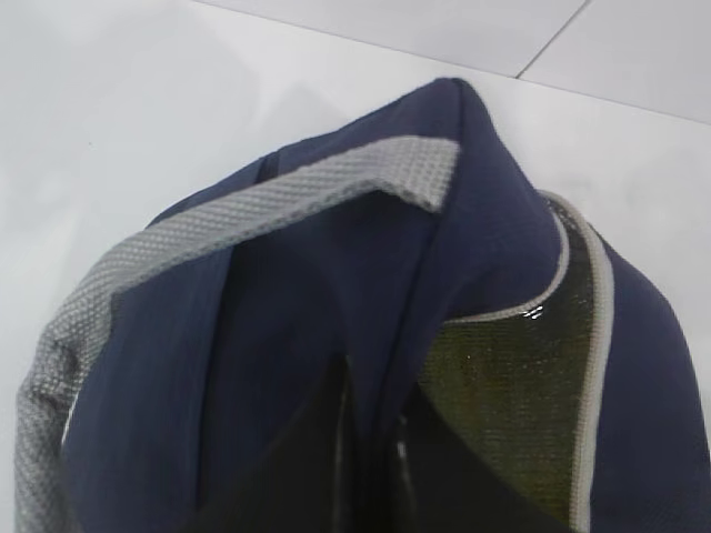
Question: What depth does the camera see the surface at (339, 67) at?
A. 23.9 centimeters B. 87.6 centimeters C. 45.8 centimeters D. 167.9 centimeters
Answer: C

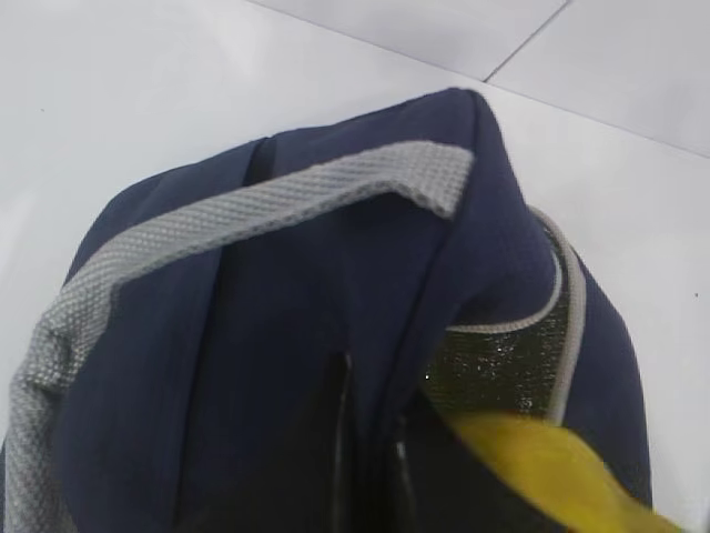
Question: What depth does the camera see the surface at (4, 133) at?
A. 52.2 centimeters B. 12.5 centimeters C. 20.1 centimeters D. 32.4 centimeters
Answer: D

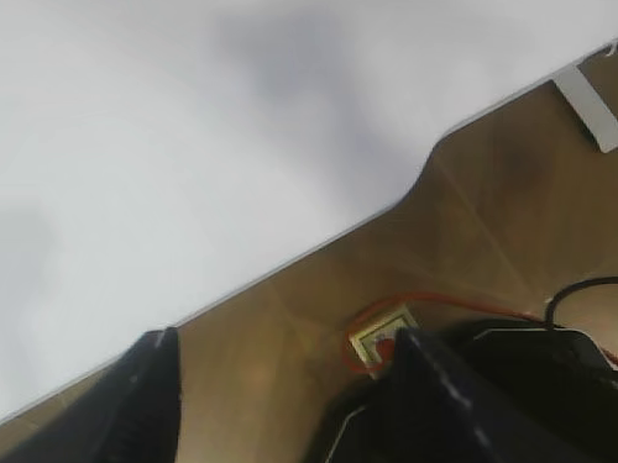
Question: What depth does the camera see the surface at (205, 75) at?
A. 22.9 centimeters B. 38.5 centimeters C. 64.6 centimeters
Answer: B

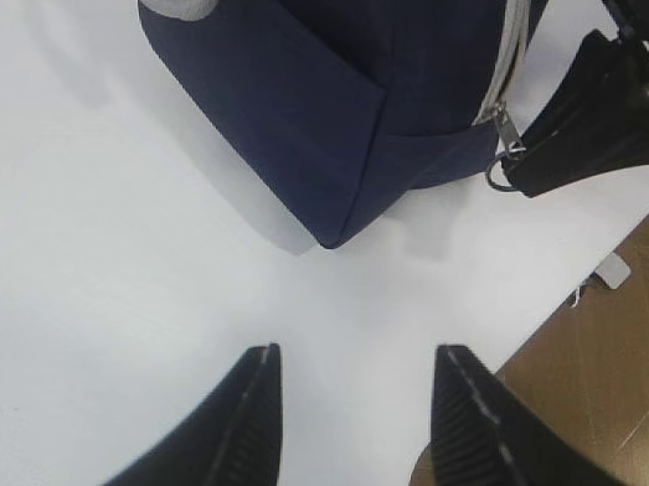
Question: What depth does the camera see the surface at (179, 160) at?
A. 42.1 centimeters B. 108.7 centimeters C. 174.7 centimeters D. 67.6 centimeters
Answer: A

